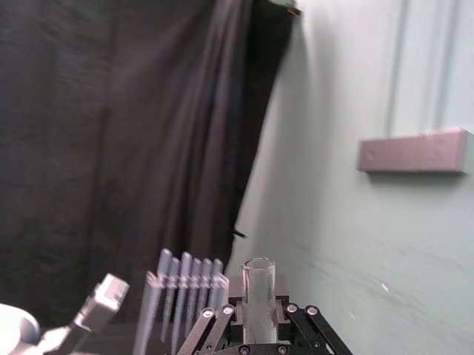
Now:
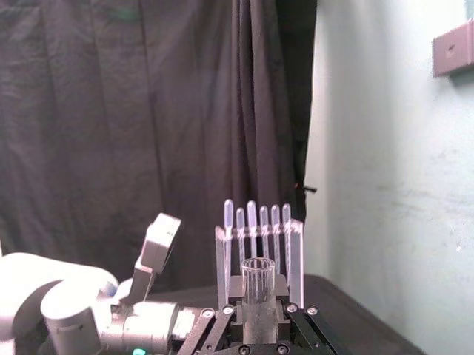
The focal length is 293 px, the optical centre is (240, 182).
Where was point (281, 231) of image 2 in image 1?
[209, 285]
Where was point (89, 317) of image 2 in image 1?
out of view
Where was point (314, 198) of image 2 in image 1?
[241, 242]
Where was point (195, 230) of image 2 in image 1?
[118, 255]
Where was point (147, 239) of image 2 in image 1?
[96, 301]
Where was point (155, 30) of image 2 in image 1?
[124, 51]
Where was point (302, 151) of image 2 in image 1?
[240, 199]
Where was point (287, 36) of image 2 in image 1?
[248, 93]
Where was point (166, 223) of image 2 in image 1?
[114, 286]
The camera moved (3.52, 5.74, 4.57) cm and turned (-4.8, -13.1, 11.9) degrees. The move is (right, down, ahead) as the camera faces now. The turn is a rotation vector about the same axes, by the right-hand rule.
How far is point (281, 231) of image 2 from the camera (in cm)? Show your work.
Same point in image 1: (209, 285)
Lens distortion: small
With the camera's turn undone = (209, 285) rotated by (4.8, 13.1, -11.9) degrees = (295, 256)
Disparity in y = 256 − 231 = 25 px
Pixels from centre = 256 − 182 = 74 px
Depth = (focal length × move down − pixels from centre × move ahead) ÷ disparity = (293 × 5.74 − 74 × 4.57) ÷ 25 = (1681.82 − 338.18) ÷ 25 = 1343.64 ÷ 25 = 53.7 cm
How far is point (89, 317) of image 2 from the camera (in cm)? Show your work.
Same point in image 1: out of view, so can't triangulate
Estimated depth ≈ 31.5 cm
